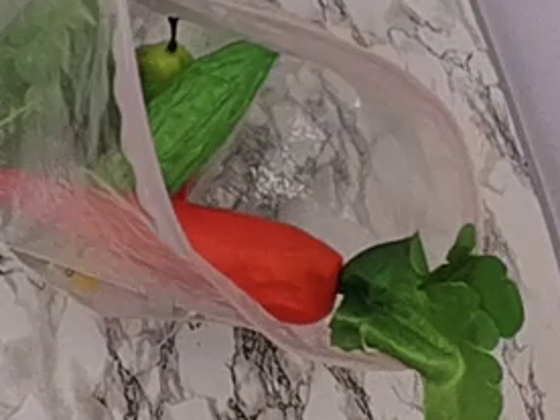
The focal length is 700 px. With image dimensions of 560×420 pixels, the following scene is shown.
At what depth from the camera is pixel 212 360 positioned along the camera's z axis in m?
0.458

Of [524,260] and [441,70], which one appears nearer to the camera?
[524,260]

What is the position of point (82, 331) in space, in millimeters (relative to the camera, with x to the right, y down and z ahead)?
(-127, 79, 435)

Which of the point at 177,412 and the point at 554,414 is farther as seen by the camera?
the point at 554,414

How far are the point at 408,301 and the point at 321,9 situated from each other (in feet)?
1.532

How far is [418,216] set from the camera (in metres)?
0.577

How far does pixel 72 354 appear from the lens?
0.425 metres

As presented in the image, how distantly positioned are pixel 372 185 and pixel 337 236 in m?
0.061

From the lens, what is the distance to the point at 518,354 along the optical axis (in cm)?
54.9

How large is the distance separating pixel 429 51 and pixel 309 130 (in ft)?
0.605

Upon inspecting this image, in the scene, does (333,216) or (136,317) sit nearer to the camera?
(136,317)

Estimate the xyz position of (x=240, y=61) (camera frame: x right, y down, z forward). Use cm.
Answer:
(-2.0, -7.6, 35.2)

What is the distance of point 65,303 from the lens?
0.438m

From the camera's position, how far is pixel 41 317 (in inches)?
16.86

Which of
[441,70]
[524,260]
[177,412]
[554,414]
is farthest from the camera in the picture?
[441,70]

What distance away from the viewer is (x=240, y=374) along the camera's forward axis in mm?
461

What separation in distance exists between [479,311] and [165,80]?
200 mm

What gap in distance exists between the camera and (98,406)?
416 millimetres

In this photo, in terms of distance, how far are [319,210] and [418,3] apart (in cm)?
29.6

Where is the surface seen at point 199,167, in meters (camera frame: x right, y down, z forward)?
(-0.040, -0.021, 0.347)

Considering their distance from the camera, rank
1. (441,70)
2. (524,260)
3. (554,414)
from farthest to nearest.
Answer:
(441,70) > (524,260) > (554,414)

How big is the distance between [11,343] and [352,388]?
9.21 inches

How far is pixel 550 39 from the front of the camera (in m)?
0.660
